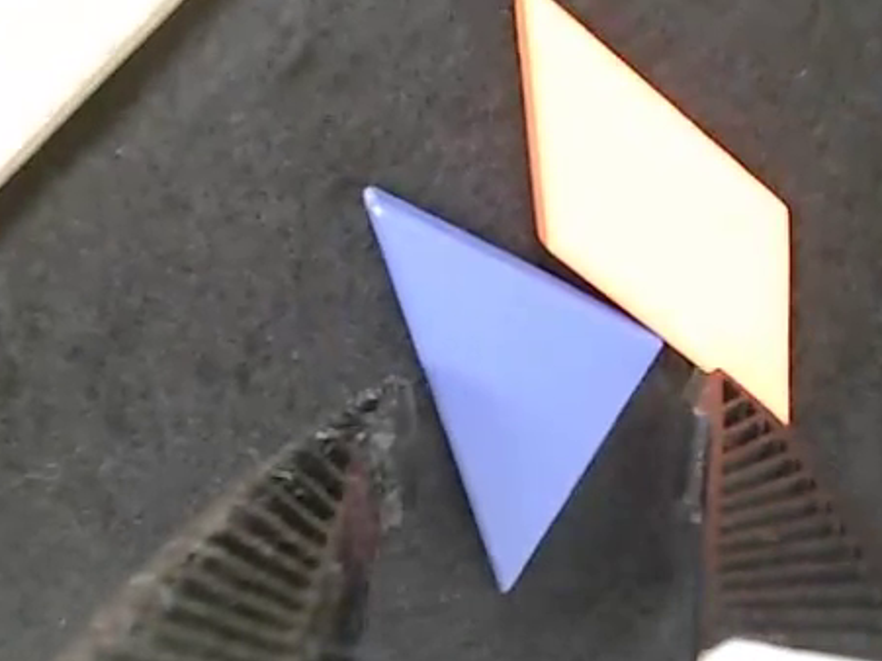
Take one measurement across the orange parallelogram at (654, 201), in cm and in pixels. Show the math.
Real size ≈ 2.7 cm
Endpoints: (585, 281), (711, 136)
Size in pixels = √((711 − 585)² + (281 − 136)²) = 192 px
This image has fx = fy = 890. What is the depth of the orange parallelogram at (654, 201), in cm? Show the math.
Distance from the camera = focal length × real size ÷ size in pixels = 890 × 2.7 ÷ 192 = 12.5 cm
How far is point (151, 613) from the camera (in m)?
0.086
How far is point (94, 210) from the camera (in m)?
0.120
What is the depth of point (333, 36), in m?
0.117
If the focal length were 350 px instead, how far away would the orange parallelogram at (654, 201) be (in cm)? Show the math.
Distance from the camera = focal length × real size ÷ size in pixels = 350 × 2.7 ÷ 192 = 4.9 cm
